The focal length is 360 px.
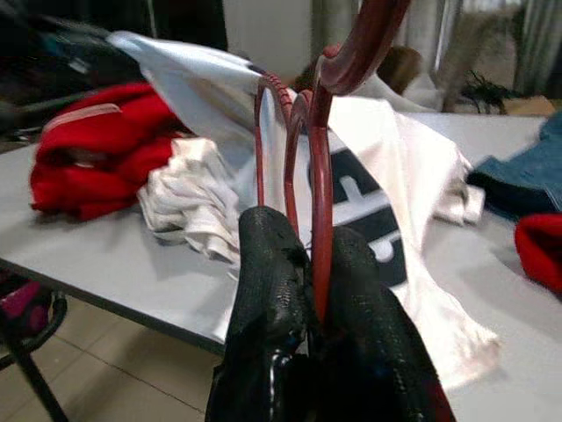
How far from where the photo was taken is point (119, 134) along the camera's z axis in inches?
17.79

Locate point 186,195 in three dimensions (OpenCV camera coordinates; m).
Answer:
(-0.091, -0.012, 0.348)

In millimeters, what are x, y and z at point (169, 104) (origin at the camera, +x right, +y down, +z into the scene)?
(-89, -84, 286)

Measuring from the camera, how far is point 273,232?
0.265ft

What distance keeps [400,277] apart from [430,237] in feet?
0.402

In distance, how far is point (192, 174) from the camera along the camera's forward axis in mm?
372

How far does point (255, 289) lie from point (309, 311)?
0.011 metres

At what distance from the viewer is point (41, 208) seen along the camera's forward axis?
44.3cm

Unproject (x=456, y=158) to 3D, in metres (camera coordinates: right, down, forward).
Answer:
(0.215, -0.060, 0.432)

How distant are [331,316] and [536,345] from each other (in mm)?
248

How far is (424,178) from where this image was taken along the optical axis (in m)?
0.416

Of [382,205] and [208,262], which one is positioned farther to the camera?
[208,262]

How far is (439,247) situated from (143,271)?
284 millimetres

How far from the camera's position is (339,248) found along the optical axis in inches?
3.07

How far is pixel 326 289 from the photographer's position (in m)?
0.070

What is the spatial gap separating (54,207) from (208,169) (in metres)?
0.219

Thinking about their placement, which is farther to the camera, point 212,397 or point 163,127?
point 163,127

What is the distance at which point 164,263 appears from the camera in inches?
13.74

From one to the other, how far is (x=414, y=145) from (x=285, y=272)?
0.407m

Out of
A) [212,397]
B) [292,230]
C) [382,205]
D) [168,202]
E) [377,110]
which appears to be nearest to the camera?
[212,397]

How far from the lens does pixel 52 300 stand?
1.356 metres

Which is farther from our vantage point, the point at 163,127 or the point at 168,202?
the point at 163,127

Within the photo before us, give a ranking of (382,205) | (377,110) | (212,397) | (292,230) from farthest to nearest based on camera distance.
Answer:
(377,110) > (382,205) > (292,230) > (212,397)
